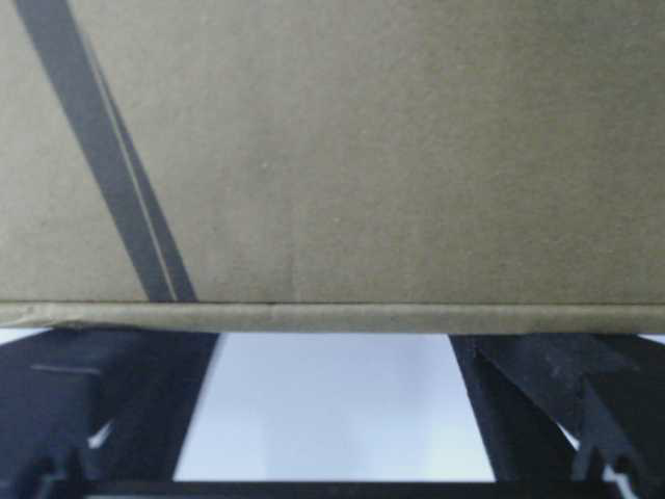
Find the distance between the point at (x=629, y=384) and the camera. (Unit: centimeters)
8.7 centimeters
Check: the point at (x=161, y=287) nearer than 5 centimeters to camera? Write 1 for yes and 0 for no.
0
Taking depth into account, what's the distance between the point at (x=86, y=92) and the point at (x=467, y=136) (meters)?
0.051 meters
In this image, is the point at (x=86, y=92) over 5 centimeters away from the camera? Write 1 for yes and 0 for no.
1
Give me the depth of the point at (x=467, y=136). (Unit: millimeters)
91 millimeters
